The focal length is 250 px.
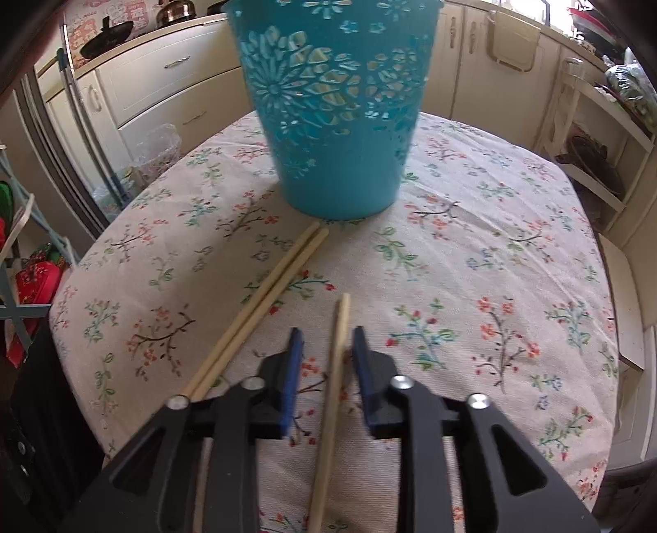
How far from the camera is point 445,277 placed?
0.502ft

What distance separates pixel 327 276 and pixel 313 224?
0.151 ft

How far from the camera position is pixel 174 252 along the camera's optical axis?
0.582ft

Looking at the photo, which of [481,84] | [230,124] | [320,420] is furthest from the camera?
[230,124]

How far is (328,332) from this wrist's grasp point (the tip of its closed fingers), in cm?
0.9

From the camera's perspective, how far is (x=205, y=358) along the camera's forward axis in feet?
0.425

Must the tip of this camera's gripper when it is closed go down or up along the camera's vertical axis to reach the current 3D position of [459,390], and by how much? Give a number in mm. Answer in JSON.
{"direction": "down", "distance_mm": 25}

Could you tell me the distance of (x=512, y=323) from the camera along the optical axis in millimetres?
128

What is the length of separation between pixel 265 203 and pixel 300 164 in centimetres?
6.4

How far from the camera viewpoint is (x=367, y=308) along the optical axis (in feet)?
0.473

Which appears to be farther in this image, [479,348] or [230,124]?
[230,124]

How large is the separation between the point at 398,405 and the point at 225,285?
5.14 inches

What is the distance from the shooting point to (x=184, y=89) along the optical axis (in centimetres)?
80.8

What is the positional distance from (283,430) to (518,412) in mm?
129

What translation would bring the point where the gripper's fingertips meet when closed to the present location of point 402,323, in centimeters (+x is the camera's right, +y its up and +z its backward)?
(4.1, 0.9, -0.8)

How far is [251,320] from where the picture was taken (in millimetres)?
141

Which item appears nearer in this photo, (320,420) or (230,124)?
(320,420)

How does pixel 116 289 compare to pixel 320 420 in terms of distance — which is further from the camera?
pixel 116 289

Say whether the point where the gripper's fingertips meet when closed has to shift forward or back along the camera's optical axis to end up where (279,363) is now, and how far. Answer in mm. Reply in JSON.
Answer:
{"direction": "back", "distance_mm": 38}

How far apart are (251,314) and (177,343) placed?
2.13 inches

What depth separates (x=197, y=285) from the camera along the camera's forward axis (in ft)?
0.522

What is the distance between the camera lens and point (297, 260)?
0.162 metres

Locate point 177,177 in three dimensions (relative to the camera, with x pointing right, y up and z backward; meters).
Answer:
(-0.178, 0.115, -0.243)

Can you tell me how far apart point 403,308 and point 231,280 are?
11.1 centimetres

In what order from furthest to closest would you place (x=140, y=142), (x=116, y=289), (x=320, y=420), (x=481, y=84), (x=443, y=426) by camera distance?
(x=140, y=142), (x=481, y=84), (x=116, y=289), (x=320, y=420), (x=443, y=426)

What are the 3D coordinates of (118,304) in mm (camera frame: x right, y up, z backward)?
(-171, -24, -152)

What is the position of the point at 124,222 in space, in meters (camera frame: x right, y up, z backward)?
(-0.227, 0.059, -0.209)
